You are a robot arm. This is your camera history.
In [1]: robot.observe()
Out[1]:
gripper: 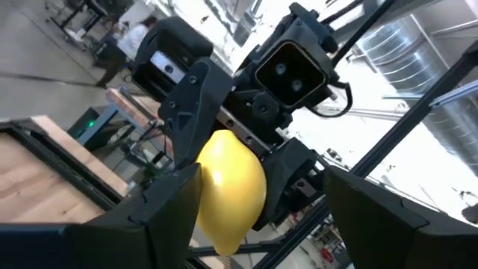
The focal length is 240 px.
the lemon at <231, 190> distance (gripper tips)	1.6 centimeters
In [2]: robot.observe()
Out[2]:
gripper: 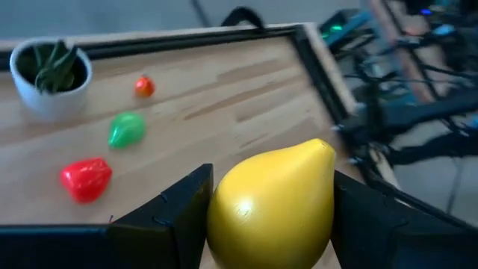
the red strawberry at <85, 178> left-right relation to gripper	left
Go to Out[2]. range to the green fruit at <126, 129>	35.6 centimeters
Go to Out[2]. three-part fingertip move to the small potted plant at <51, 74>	left: 22.2 centimeters, then up: 2.9 centimeters, then forward: 17.7 centimeters
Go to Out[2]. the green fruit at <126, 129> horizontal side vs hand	left
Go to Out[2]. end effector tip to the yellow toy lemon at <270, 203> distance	3.3 centimeters
